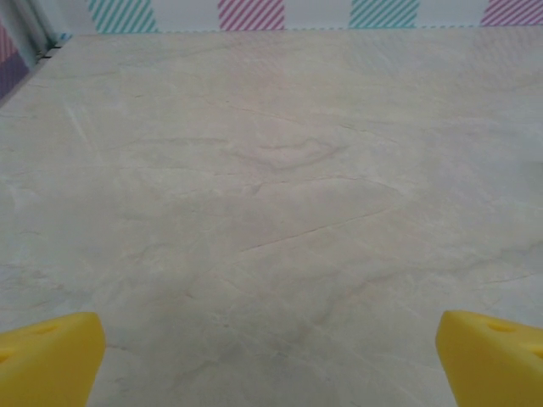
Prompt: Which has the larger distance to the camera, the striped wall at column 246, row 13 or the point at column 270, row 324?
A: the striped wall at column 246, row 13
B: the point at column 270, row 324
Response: A: the striped wall at column 246, row 13

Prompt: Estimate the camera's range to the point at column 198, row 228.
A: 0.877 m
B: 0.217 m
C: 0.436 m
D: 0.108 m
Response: B: 0.217 m

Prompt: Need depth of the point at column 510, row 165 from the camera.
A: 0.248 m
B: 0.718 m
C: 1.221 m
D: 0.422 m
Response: A: 0.248 m

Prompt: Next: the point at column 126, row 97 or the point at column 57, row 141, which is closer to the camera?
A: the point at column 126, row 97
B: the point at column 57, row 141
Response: B: the point at column 57, row 141

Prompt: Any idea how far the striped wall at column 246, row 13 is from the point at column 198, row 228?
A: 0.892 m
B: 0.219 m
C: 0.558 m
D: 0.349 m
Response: D: 0.349 m

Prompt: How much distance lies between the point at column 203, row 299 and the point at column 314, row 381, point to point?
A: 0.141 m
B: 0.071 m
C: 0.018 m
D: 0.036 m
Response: B: 0.071 m

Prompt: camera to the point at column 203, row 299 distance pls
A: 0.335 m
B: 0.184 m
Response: B: 0.184 m

